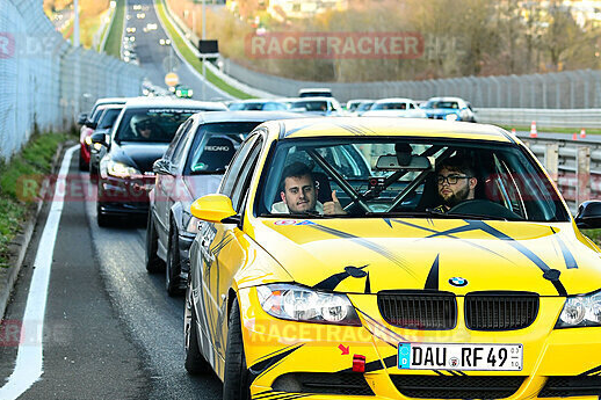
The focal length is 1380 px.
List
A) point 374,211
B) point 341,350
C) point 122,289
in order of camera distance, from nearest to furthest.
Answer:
point 341,350, point 374,211, point 122,289

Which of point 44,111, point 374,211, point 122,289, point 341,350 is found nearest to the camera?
point 341,350

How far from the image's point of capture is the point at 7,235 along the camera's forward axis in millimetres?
14800

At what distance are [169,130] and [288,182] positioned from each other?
1145cm

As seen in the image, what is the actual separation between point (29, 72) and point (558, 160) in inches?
699

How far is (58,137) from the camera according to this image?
4106 cm

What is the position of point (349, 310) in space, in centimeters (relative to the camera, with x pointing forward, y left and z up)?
(584, -21, -47)

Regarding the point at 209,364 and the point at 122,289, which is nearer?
the point at 209,364

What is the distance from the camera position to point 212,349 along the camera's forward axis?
22.9ft

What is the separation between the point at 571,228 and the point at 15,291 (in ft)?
21.0

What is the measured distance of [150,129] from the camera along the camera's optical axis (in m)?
18.5

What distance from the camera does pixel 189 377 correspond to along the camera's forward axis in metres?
7.96

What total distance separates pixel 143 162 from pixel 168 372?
933 centimetres

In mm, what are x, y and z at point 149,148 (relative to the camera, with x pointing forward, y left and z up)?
(17655, 1926, 650)

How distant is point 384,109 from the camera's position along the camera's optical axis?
2038 inches

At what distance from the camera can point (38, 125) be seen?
3774cm

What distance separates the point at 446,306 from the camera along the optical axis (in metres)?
5.84

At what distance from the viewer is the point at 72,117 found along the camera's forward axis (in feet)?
159

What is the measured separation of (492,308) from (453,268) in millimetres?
262

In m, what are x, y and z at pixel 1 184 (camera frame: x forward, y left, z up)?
(20.21, 4.33, 0.22)

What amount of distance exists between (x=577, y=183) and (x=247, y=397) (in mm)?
12181

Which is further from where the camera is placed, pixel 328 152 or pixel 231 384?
pixel 328 152

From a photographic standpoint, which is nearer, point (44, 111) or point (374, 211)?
point (374, 211)
